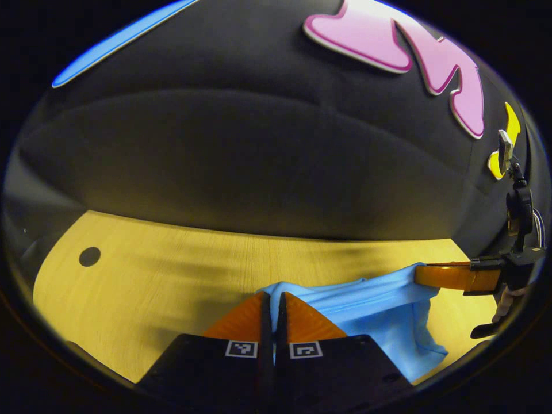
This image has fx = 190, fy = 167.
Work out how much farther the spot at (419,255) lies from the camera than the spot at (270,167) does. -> About 130 millimetres.
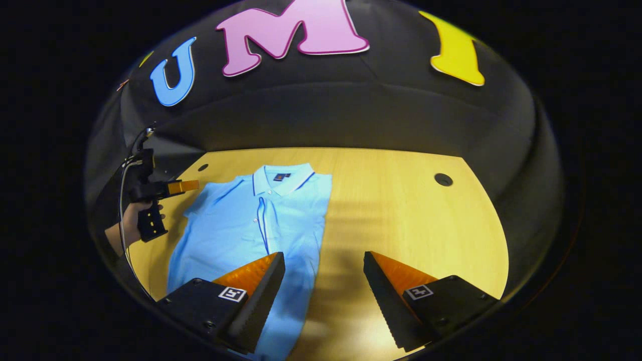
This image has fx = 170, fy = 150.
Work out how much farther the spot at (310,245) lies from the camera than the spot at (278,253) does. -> About 114 millimetres.
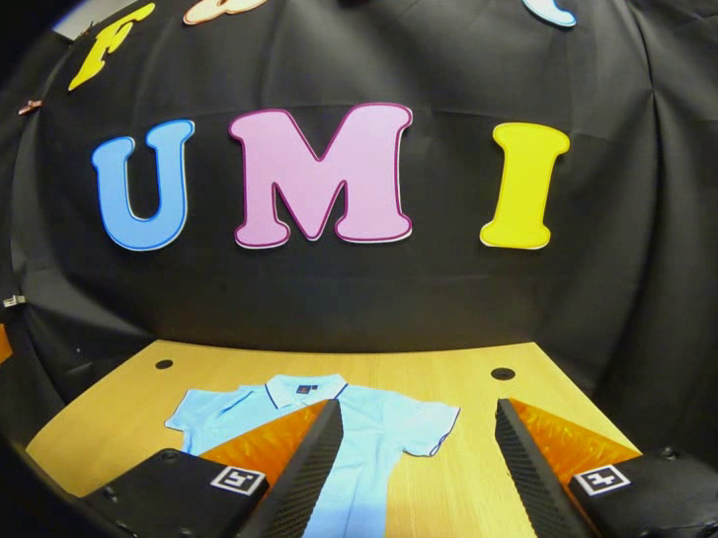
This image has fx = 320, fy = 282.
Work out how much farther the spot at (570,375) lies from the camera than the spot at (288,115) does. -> About 133 millimetres.
